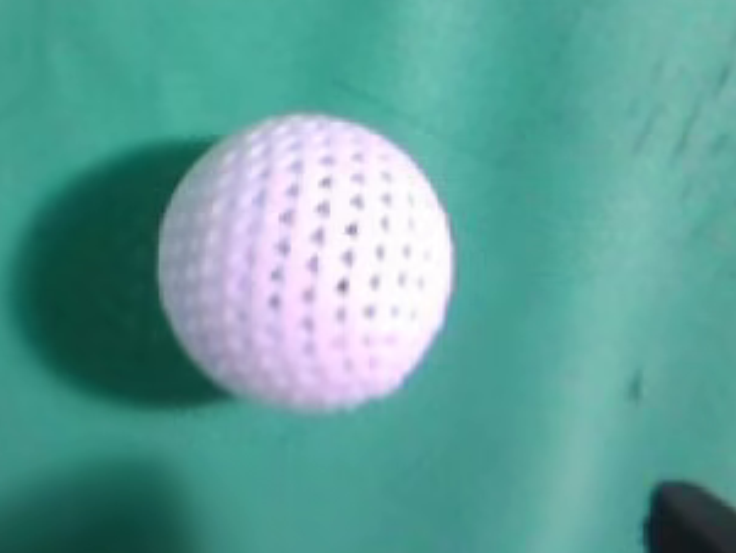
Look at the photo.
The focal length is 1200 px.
From this vantage point, how far off is the ball @ (306, 263), in centimetres? No need to be exact. -> The camera depth at the ball @ (306, 263) is 15 centimetres.
How much distance lies between the ball @ (306, 263) and the spot at pixel (568, 529), point to point, in centimetres? No need to be exact. -> The segment joining the ball @ (306, 263) and the spot at pixel (568, 529) has a length of 8 centimetres.
From the viewpoint of this shot, is the spot at pixel (79, 233) under 40 centimetres away? True or false? -> true
Estimate the distance from the camera to the spot at pixel (568, 529). (Unit: centimetres) No need to be exact. -> From the viewpoint of this photo, the spot at pixel (568, 529) is 20 centimetres away.
distance camera the spot at pixel (541, 13)
(Unit: centimetres) No need to be exact. -> Relative to the camera, the spot at pixel (541, 13) sits at a depth of 19 centimetres.
Check whether the distance from the camera to the spot at pixel (720, 400) exceeds 8 centimetres. True or false? -> true
How much distance lies between the spot at pixel (15, 461) and the spot at pixel (79, 233), point to point, in centimetres? No need to be exact. -> The spot at pixel (15, 461) and the spot at pixel (79, 233) sit about 4 centimetres from each other.
How far does the camera sit from the spot at pixel (15, 461), in centimetres? No need to be exact. -> In this image, the depth of the spot at pixel (15, 461) is roughly 19 centimetres.
